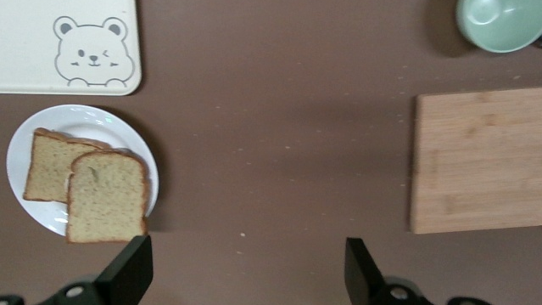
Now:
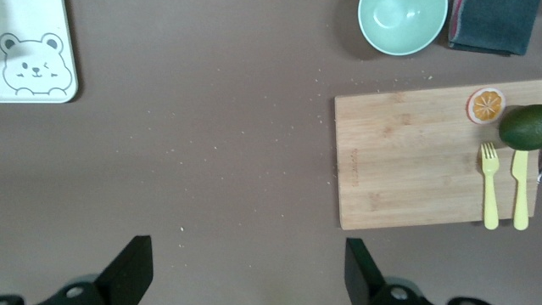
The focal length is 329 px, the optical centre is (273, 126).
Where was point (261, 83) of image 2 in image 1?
[343, 79]
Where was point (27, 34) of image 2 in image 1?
[87, 18]
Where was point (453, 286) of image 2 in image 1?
[519, 292]
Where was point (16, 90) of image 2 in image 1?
[69, 80]
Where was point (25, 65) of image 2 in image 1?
[81, 53]
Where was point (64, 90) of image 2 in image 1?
[124, 81]
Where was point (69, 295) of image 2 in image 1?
on the gripper
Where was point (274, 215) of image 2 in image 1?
[343, 219]
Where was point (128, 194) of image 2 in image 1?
[186, 196]
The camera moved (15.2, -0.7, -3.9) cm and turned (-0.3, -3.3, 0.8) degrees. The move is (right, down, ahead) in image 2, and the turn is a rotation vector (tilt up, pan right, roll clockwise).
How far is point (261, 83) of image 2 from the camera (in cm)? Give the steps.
Same point in image 1: (343, 79)
Lens distortion: small
Corrected for the turn = (343, 79) rotated by (0.3, 3.3, -0.8) degrees = (362, 75)
Disparity in x = 362 − 261 = 101 px
Pixels from centre = 362 − 273 = 89 px
Depth = (focal length × move right − pixels from centre × move ahead) ÷ disparity = (329 × 15.2 − 89 × (-3.9)) ÷ 101 = (5000.8 − (-347.1)) ÷ 101 = 5347.9 ÷ 101 = 52.9 cm
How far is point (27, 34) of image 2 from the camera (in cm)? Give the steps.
Same point in image 1: (87, 18)
Lens distortion: small
Corrected for the turn = (87, 18) rotated by (0.3, 3.3, -0.8) degrees = (110, 22)
Disparity in x = 110 − 27 = 83 px
Pixels from centre = 110 − 273 = -163 px
Depth = (focal length × move right − pixels from centre × move ahead) ÷ disparity = (329 × 15.2 − (-163) × (-3.9)) ÷ 83 = (5000.8 − 635.7) ÷ 83 = 4365.1 ÷ 83 = 52.6 cm
